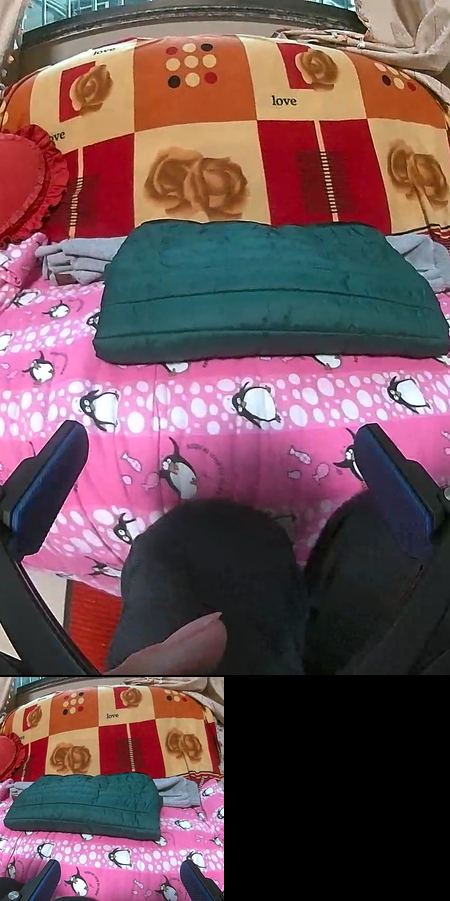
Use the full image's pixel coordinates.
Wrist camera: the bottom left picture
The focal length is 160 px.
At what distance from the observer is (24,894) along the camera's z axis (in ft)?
0.201

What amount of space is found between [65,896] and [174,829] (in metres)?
0.328

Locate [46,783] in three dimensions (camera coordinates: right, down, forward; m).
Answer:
(-0.252, -0.028, 0.578)

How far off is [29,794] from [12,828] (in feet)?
0.406

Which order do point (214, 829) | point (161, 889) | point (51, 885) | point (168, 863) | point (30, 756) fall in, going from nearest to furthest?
point (51, 885), point (161, 889), point (168, 863), point (214, 829), point (30, 756)

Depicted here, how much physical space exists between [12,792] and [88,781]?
0.414m

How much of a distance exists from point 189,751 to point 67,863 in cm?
65.3

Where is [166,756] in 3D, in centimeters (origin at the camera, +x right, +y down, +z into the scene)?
(23.3, -14.8, 66.6)

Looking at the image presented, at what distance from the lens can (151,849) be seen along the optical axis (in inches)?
13.89

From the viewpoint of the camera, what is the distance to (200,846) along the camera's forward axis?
345 mm

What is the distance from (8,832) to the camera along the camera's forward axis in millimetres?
419

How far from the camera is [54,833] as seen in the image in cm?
40.9

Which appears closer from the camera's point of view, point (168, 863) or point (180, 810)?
point (168, 863)

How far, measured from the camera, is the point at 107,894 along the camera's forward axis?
0.858 ft

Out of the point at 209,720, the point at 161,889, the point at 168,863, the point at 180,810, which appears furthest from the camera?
the point at 209,720

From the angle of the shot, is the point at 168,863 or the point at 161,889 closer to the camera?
the point at 161,889

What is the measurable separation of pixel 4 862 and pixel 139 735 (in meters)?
0.696

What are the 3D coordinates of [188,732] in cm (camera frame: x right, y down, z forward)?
(34.9, -28.0, 65.7)

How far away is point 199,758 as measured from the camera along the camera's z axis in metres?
0.626

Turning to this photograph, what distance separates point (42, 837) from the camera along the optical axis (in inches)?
15.58

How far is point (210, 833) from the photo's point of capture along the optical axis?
0.393 meters

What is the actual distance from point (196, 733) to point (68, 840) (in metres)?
0.699
